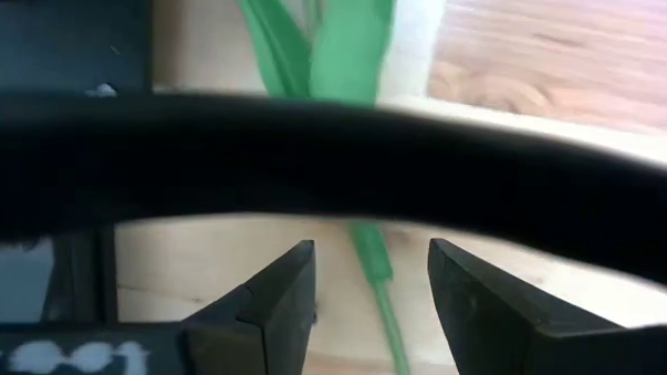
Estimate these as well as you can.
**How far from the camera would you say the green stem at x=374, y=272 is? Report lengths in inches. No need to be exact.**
around 5 in

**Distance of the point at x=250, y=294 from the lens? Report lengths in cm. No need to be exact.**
around 7 cm

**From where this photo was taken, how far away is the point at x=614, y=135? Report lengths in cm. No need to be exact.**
around 11 cm

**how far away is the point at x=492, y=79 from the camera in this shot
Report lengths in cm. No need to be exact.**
around 11 cm

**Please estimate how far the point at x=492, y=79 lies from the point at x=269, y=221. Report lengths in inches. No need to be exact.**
around 3 in

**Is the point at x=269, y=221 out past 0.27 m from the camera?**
no

